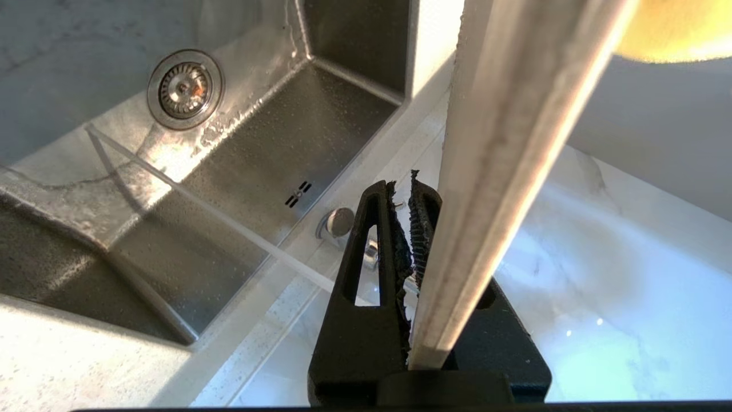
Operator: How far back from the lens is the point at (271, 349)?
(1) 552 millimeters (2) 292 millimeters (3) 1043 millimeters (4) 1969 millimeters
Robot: 1
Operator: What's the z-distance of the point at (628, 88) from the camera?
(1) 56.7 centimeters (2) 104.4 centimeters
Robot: 1
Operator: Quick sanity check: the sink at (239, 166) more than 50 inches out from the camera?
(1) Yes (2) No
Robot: 2
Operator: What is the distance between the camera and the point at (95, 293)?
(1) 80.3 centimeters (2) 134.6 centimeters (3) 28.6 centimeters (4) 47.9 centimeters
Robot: 4
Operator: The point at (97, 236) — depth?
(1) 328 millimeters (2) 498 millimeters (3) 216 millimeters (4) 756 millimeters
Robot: 2
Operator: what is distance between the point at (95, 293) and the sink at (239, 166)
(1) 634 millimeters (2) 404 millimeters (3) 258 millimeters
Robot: 3
